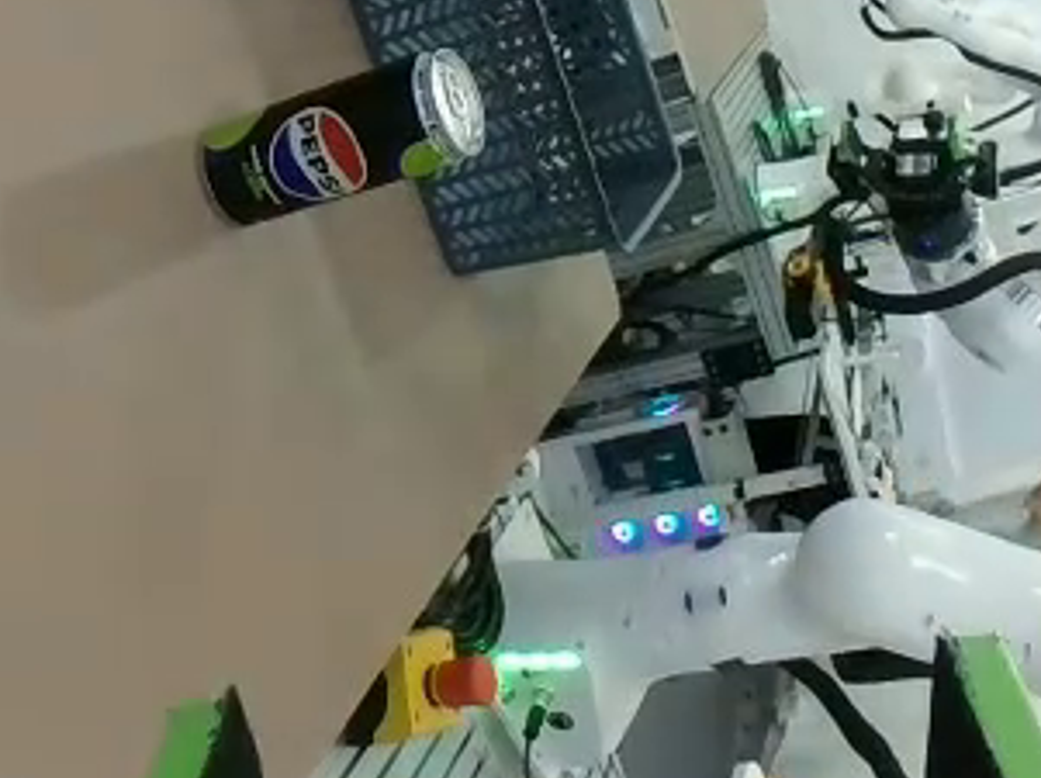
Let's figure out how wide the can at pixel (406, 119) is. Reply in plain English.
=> Around 5.4 cm across.
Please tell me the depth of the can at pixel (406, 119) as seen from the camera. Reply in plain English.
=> Estimated at 58.0 cm.
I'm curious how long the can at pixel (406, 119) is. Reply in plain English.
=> Roughly 14.7 cm at its longest.
